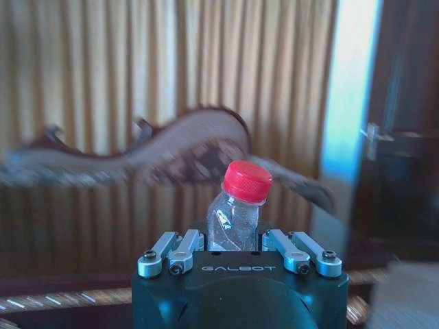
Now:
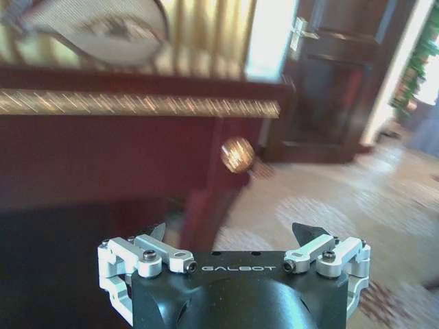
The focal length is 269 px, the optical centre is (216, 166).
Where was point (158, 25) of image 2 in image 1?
[243, 140]
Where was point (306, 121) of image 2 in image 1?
[392, 216]
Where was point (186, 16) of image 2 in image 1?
[261, 124]
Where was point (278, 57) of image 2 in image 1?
[353, 157]
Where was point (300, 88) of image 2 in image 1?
[381, 184]
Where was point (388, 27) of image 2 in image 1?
out of view
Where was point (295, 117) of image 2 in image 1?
[378, 213]
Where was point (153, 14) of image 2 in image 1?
[239, 131]
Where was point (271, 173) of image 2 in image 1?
hidden
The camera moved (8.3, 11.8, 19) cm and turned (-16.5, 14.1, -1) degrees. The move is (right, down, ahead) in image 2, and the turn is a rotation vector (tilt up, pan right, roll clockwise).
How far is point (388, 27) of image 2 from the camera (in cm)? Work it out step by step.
Match in image 1: out of view, so can't triangulate
Depth by eye ≈ 178.9 cm
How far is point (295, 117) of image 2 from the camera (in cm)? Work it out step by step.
Match in image 1: (378, 213)
Lens distortion: small
Corrected for the turn = (378, 213) rotated by (16.5, -14.1, 1) degrees = (297, 136)
Parallax in y = 136 - 117 = 19 px
Pixels from centre = 136 - 166 = -30 px
Depth = (focal length · move down - pixels from centre · move ahead) / parallax = (269 · 11.8 - (-30) · 19) / 19 = (3174.2 - (-570)) / 19 = 3744.2 / 19 = 197.1 cm
